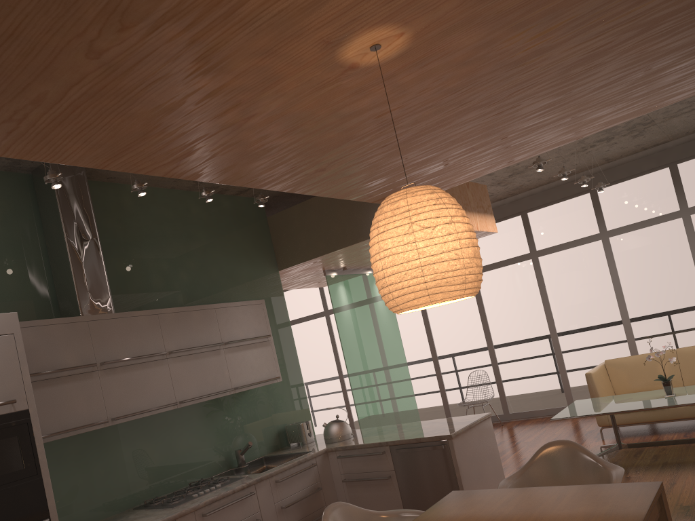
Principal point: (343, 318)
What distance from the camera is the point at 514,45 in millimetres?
2591

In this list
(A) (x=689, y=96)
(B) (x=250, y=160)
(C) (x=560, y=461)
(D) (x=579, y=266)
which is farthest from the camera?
(D) (x=579, y=266)

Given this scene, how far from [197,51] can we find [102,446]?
3107mm

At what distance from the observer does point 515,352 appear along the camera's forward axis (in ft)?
30.6

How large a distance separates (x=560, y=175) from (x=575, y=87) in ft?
10.9

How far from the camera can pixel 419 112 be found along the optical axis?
313 cm

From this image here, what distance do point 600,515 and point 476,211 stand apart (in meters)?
4.68

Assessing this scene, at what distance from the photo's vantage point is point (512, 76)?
9.58 ft

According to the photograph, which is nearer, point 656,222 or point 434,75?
point 434,75

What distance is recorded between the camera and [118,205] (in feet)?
15.8

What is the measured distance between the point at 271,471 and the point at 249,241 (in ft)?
7.86

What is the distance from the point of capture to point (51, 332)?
3760mm

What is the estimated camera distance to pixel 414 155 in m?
3.84

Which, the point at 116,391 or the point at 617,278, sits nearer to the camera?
the point at 116,391

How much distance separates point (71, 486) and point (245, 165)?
247 cm

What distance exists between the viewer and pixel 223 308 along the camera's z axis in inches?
195

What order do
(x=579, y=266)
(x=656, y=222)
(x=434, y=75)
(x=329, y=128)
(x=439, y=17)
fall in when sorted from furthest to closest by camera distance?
(x=579, y=266) → (x=656, y=222) → (x=329, y=128) → (x=434, y=75) → (x=439, y=17)

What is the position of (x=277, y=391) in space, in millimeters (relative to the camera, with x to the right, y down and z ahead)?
(-637, 706, 5785)

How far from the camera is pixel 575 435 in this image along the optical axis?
746 centimetres

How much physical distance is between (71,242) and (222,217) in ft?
5.95

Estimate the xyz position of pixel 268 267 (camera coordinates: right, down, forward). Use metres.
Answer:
(-0.76, -0.52, 6.06)

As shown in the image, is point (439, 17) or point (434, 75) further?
point (434, 75)

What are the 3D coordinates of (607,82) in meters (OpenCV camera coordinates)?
(1.46, -1.31, 3.31)
